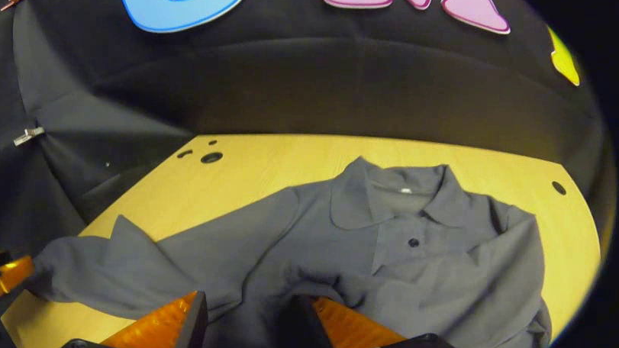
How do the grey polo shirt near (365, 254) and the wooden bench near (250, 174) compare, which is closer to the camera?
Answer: the grey polo shirt
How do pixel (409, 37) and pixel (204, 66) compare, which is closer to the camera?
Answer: pixel (409, 37)
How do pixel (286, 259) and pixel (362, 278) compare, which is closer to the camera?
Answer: pixel (362, 278)
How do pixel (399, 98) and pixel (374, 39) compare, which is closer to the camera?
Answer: pixel (374, 39)
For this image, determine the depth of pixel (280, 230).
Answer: approx. 13.0in
